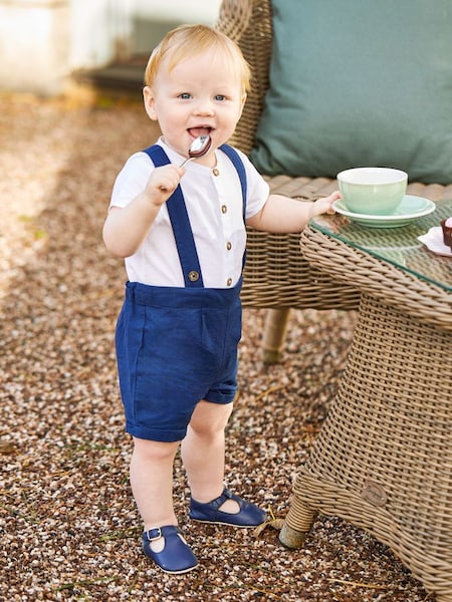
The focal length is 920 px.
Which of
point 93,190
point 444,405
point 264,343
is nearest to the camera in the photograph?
point 444,405

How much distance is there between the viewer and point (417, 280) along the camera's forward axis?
4.75 ft

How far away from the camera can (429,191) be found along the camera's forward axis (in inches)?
82.4

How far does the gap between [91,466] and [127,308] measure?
59 centimetres

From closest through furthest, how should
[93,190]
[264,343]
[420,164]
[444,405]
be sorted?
[444,405]
[420,164]
[264,343]
[93,190]

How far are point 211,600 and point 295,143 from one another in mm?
1087

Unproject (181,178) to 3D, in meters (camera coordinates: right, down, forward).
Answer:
(-0.07, -0.21, 1.54)

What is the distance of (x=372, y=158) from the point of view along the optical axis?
7.12ft

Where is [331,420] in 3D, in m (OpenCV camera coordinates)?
(0.20, 0.23, 1.74)

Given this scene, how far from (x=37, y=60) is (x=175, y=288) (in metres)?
4.05

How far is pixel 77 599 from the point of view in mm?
1643

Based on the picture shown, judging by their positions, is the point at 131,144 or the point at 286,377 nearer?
the point at 286,377

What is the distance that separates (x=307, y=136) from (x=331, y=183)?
0.13m

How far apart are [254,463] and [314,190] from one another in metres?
0.64

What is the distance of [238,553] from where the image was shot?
5.89ft

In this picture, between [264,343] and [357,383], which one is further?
[264,343]

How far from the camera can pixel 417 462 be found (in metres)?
1.57

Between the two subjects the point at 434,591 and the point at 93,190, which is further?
the point at 93,190

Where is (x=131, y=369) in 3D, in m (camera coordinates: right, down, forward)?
(-0.17, 0.12, 1.62)

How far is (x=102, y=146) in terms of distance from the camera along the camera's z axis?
4.57 m

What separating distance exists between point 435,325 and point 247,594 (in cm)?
61

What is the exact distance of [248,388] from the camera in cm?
246

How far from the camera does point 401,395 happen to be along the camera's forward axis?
5.19ft
